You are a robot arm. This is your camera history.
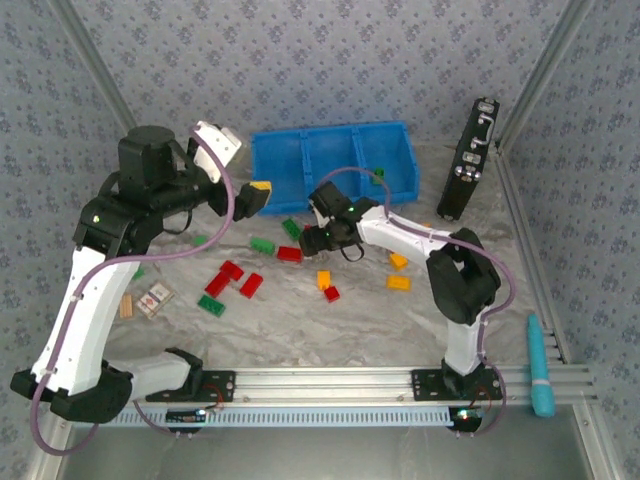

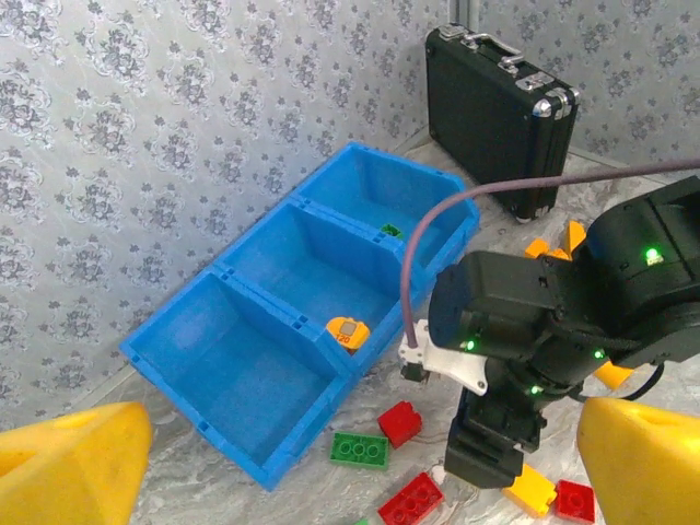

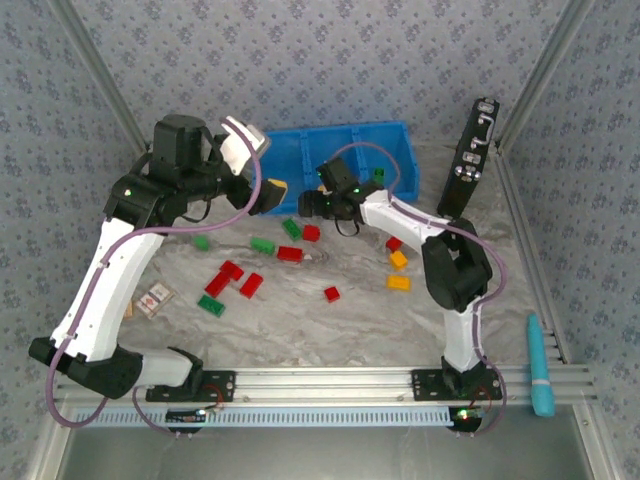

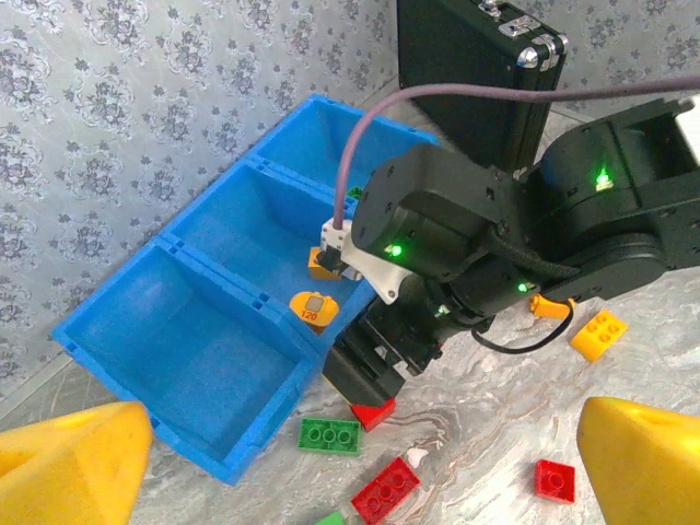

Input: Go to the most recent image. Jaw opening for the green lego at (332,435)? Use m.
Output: 0.034
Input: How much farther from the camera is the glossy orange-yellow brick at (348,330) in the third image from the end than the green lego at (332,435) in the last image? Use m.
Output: 0.111
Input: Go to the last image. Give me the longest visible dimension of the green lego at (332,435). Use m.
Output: 0.066
